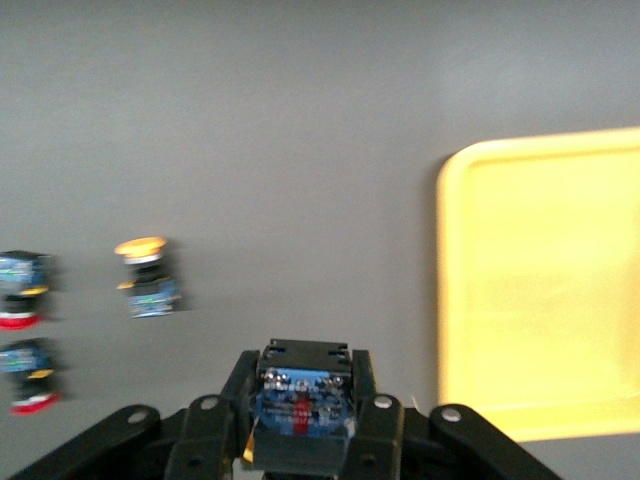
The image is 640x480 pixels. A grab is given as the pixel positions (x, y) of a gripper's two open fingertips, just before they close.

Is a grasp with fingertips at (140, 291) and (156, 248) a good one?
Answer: No

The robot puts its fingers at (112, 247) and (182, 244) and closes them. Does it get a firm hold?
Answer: Yes

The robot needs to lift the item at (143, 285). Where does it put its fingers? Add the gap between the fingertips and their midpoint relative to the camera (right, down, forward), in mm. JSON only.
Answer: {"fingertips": [[124, 278], [178, 273]], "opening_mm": 59, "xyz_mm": [-181, 36, 408]}

